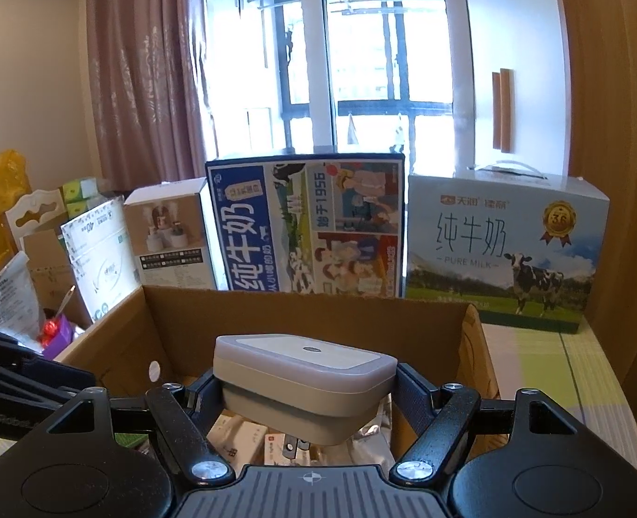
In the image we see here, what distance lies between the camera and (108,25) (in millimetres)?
1309

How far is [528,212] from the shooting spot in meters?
0.37

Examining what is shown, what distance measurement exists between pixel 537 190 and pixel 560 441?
1.283 ft

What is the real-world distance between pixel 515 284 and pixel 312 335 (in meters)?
0.29

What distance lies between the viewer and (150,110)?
4.622 feet

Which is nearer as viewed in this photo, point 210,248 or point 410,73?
point 210,248

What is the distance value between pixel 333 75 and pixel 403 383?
5.281 ft

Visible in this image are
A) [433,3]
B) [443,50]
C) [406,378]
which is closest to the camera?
[406,378]

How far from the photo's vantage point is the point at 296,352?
112 millimetres

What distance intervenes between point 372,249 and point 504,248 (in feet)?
0.59

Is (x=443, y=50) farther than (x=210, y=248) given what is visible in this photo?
Yes

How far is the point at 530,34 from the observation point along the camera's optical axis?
507mm

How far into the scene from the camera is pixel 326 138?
1.54 metres

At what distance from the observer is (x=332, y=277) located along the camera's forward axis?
511 mm

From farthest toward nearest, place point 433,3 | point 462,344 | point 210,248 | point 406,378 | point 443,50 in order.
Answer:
point 443,50, point 433,3, point 210,248, point 462,344, point 406,378

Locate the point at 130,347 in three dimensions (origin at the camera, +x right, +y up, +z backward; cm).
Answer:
(-19.5, -8.8, -31.8)

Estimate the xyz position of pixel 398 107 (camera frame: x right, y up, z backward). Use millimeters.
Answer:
(690, 1313, -2780)

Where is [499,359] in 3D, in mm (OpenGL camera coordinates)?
(227, -122, -384)

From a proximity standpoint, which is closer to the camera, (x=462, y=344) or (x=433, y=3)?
(x=462, y=344)

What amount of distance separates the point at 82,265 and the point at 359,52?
2.64 m

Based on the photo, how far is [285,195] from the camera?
0.47m

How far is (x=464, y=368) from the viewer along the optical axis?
10.37 inches

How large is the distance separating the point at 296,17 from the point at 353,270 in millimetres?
2619
